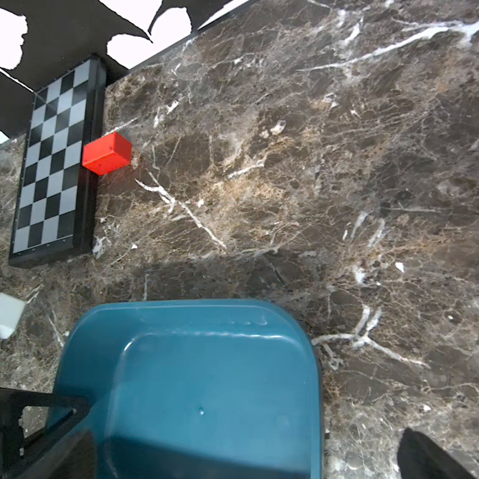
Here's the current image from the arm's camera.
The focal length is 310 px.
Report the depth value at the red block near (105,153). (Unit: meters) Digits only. 0.389
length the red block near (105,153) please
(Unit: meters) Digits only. 0.068
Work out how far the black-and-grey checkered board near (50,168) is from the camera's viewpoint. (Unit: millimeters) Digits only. 437
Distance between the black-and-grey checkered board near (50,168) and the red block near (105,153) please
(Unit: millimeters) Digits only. 112
